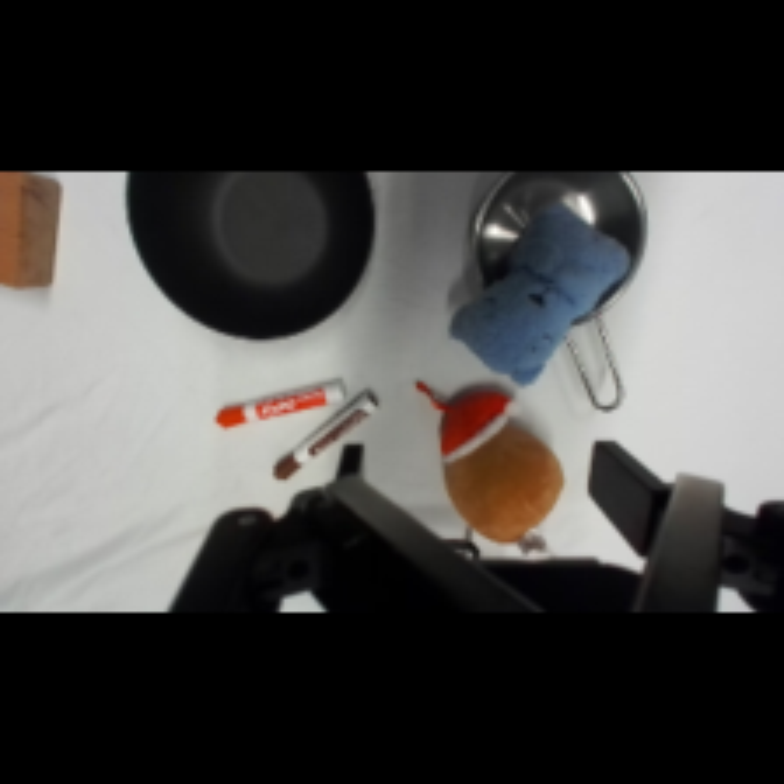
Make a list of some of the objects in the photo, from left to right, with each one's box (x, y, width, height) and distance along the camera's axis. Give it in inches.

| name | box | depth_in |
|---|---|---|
| brown wooden block | [0, 172, 63, 115] | 12.8 |
| metal pan | [130, 172, 244, 168] | 14.3 |
| orange marker | [217, 382, 129, 48] | 15.4 |
| brown marker | [276, 392, 102, 88] | 15.5 |
| orange plush toy | [416, 385, 148, 157] | 13.9 |
| blue plush toy | [452, 206, 178, 179] | 11.3 |
| metal pan | [472, 172, 176, 241] | 13.2 |

